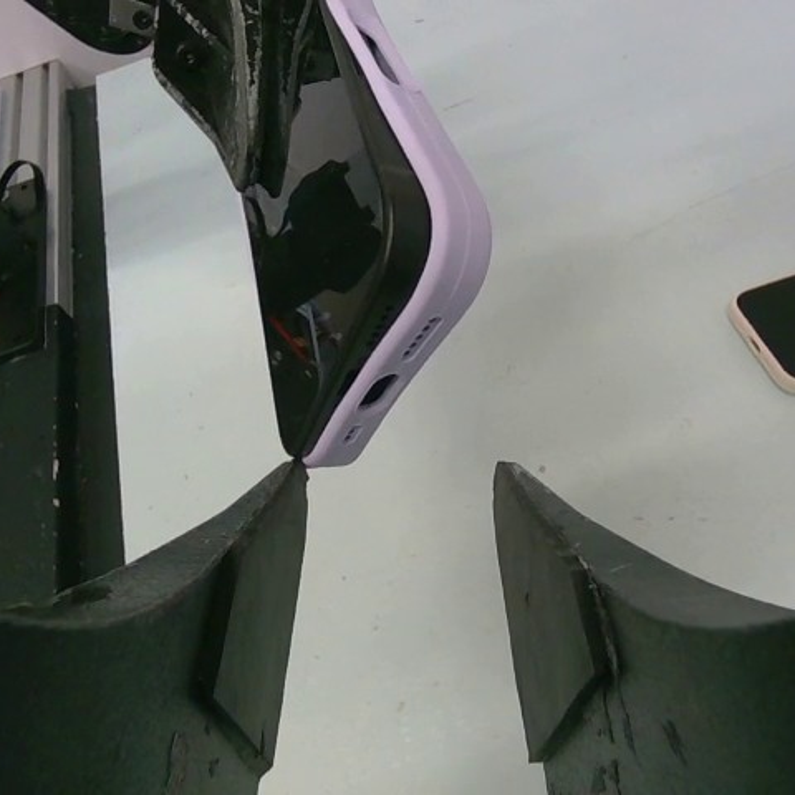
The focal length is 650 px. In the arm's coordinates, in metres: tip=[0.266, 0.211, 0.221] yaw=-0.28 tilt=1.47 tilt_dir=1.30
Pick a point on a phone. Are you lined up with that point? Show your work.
Phone: pixel (312, 249)
Spot straight below the gripper: (399, 474)
Offset right in the image ≈ -0.012 m
Offset up in the image ≈ 0.035 m
Image right, in the arm's axes = (cos(yaw), sin(yaw)) = (cos(-0.28), sin(-0.28)) = (0.961, -0.276)
Image up, in the arm's axes = (-sin(yaw), cos(yaw)) = (0.276, 0.961)
Move = offset right × image right + offset up × image up = -0.012 × (0.961, -0.276) + 0.035 × (0.276, 0.961) = (-0.002, 0.037) m
Goal = tip + move = (0.266, 0.211) + (-0.002, 0.037) = (0.264, 0.248) m
Length of the move = √((-0.002)² + 0.037²) = 0.037 m
Lined up (within 0.02 m)? 0.037 ≥ 0.02, so no
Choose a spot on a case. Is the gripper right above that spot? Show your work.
Case: pixel (439, 199)
Spot straight below the gripper: (399, 474)
Offset right in the image ≈ 0.017 m
Offset up in the image ≈ 0.016 m
Image right, in the arm's axes = (cos(yaw), sin(yaw)) = (cos(-0.28), sin(-0.28)) = (0.961, -0.276)
Image up, in the arm's axes = (-sin(yaw), cos(yaw)) = (0.276, 0.961)
Move = offset right × image right + offset up × image up = 0.017 × (0.961, -0.276) + 0.016 × (0.276, 0.961) = (0.021, 0.011) m
Goal = tip + move = (0.266, 0.211) + (0.021, 0.011) = (0.287, 0.222) m
Length of the move = √(0.021² + 0.011²) = 0.024 m
Lined up (within 0.02 m)? 0.024 ≥ 0.02, so no
